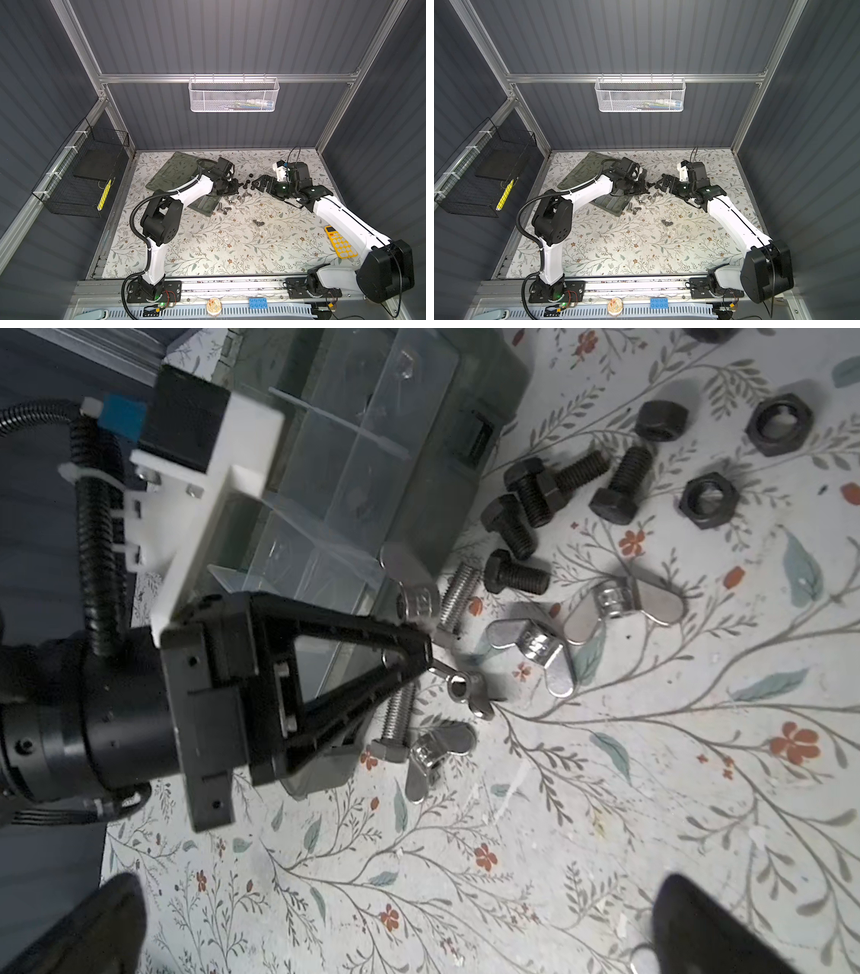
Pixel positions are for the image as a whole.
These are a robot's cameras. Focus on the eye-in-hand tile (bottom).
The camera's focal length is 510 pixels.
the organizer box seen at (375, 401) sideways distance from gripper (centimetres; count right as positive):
-1.2
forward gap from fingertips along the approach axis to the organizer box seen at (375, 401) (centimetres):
27.8
